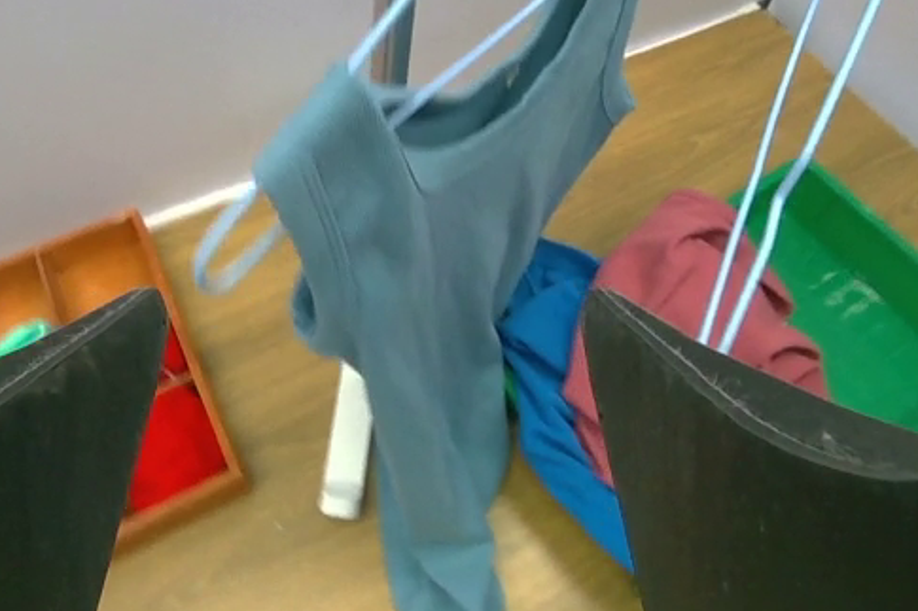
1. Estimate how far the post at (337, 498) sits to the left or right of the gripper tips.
The left/right gap between the gripper fingers and the post at (337, 498) measures 4.2cm left.
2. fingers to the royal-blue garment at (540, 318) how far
From the fingertips, the distance to the royal-blue garment at (540, 318) comes to 41.8cm.
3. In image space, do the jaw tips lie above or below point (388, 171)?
The jaw tips appear below point (388, 171) in the image.
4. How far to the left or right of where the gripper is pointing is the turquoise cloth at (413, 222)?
The lateral offset of the turquoise cloth at (413, 222) from the gripper fingertips is 1.1cm right.
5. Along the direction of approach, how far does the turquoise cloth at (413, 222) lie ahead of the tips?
The approach-axis offset between the TCP and the turquoise cloth at (413, 222) is 12.6cm.
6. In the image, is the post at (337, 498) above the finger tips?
No.
